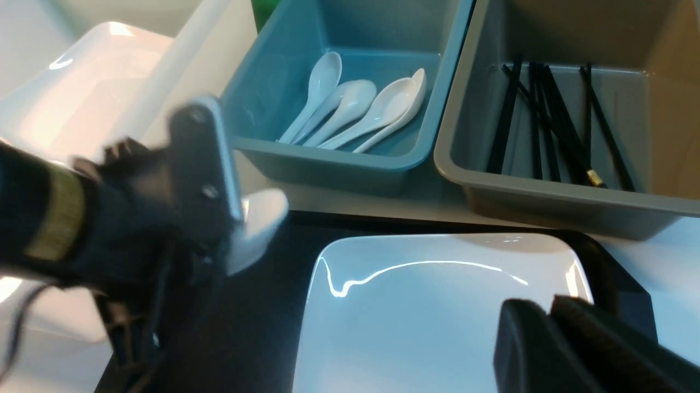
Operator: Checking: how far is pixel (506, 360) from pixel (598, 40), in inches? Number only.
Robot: 22.9
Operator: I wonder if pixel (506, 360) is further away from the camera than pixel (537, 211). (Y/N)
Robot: N
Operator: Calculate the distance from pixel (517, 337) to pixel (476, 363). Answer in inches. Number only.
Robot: 13.0
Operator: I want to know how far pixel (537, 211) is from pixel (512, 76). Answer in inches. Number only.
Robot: 8.8
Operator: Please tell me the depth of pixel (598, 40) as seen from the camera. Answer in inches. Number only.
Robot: 22.5
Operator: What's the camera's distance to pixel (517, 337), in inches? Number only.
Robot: 3.6
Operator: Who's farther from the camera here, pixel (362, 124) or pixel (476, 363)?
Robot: pixel (362, 124)
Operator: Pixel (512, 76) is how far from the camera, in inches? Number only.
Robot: 23.5
